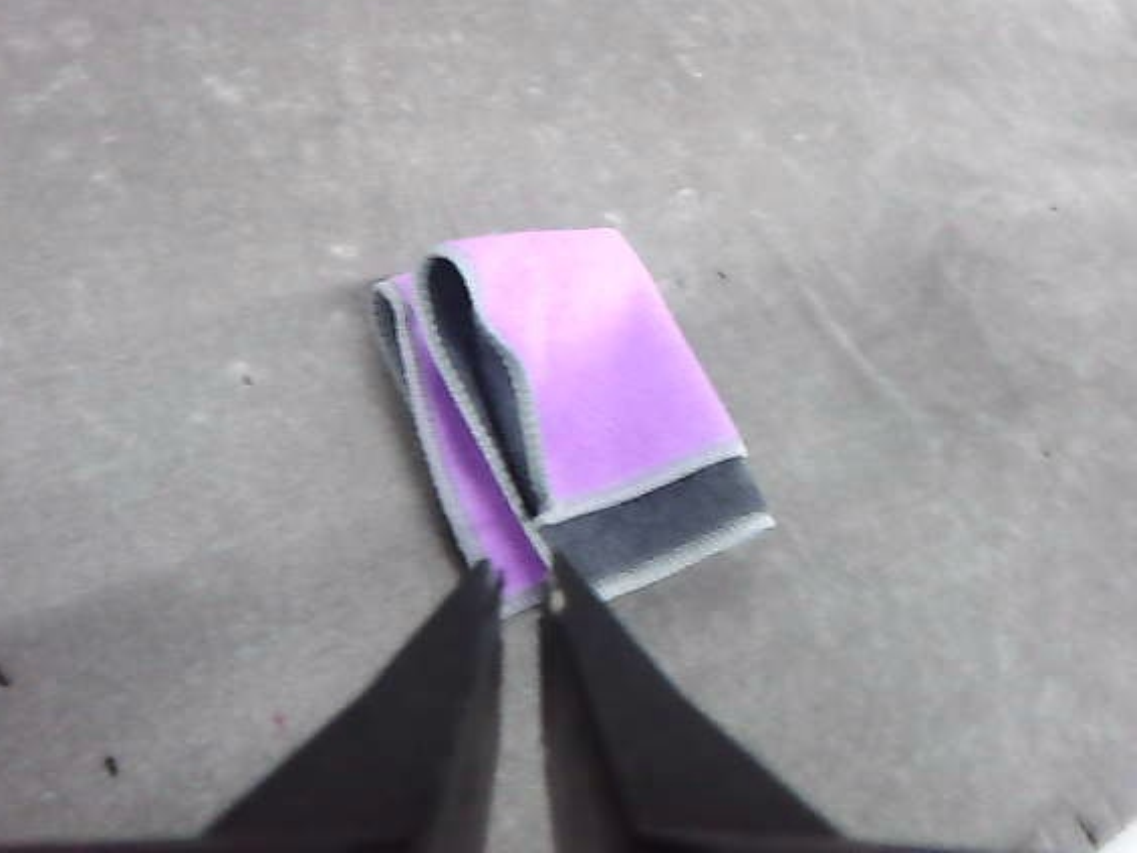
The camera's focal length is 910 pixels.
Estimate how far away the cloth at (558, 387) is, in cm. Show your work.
Real span: about 13.8 cm
Opposite edges: (500, 235), (636, 587)
Apparent span = sqrt((636 - 500)^2 + (587 - 235)^2) = 377 px
Depth = focal length * real span / apparent span = 910 * 13.8 / 377 = 33.3 cm
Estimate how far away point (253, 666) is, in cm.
26.7
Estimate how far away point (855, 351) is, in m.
0.42
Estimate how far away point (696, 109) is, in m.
0.48
